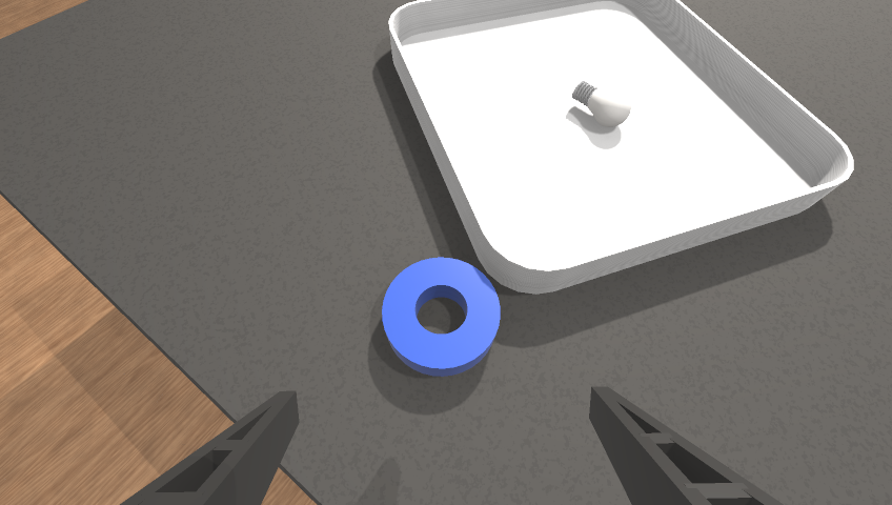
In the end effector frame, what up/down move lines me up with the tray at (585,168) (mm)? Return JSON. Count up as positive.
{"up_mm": 62}
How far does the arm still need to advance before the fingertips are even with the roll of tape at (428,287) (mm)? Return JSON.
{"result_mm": 137}
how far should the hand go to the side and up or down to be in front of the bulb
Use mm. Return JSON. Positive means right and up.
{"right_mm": 134, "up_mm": 115}
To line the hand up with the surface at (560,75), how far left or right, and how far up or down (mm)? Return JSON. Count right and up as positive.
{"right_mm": 114, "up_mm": 151}
